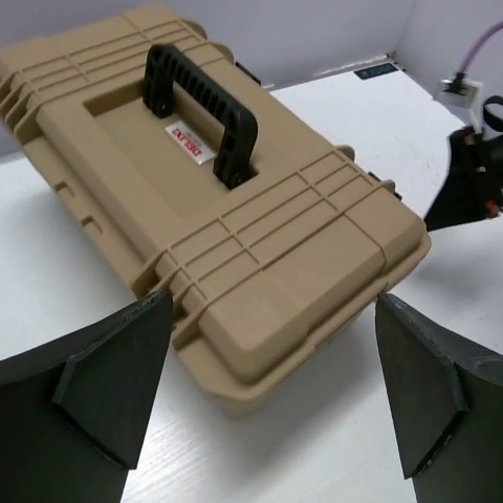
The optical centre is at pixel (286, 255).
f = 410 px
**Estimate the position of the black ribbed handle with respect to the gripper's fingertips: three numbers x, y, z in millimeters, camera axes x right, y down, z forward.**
(-104, -191, 227)

